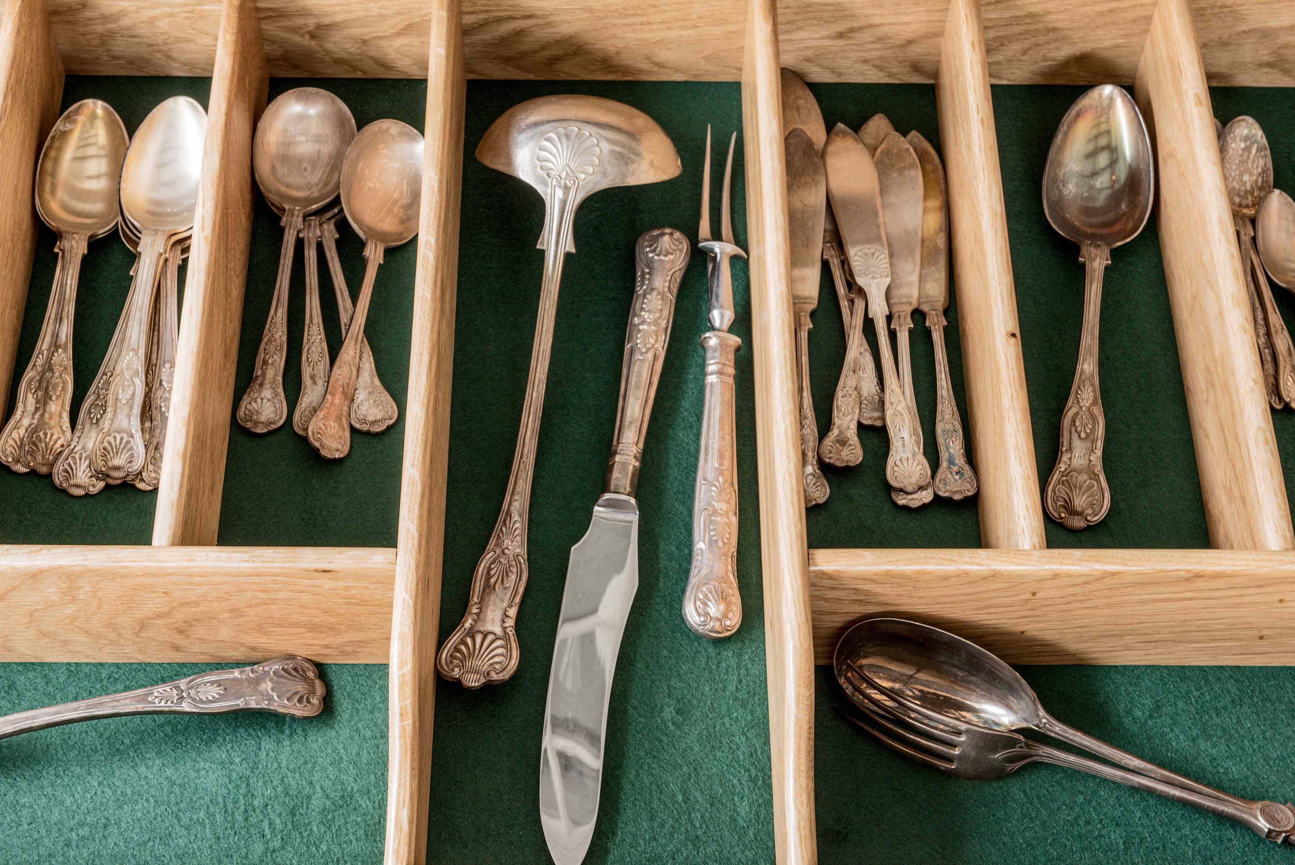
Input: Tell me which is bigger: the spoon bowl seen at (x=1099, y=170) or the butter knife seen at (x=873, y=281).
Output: the butter knife
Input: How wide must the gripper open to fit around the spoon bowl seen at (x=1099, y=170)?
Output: 5.4 centimeters
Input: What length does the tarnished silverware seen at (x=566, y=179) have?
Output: 29.2 centimeters
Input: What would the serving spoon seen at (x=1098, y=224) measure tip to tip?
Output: 22.3 centimeters
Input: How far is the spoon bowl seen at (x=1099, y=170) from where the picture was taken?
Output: 69.5 centimeters
